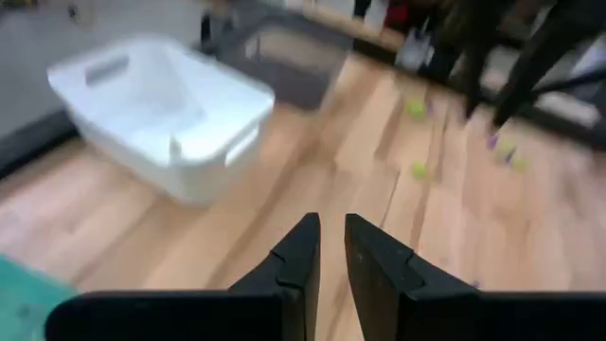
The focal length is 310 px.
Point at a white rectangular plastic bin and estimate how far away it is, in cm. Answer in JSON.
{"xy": [169, 110], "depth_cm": 40.5}
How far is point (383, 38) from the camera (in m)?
0.697
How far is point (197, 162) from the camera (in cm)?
26.0
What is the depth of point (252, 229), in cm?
31.8
